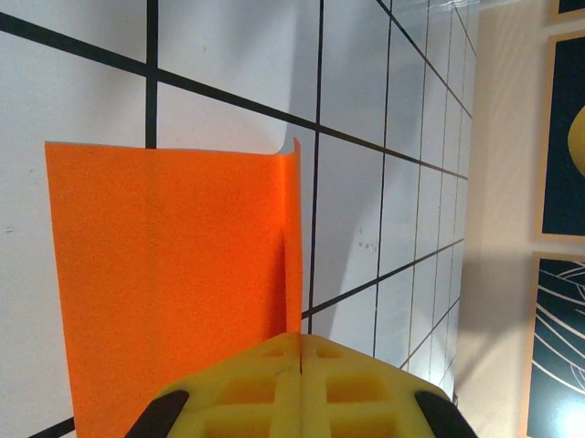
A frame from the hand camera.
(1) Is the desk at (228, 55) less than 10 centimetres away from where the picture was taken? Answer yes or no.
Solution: No
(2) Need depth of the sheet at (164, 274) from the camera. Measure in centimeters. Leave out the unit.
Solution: 11.6
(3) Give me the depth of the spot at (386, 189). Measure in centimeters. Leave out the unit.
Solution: 28.1
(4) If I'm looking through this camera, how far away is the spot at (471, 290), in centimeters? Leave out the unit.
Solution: 64.7
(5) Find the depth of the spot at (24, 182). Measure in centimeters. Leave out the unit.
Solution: 8.4
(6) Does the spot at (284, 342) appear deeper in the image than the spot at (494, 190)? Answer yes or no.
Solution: No
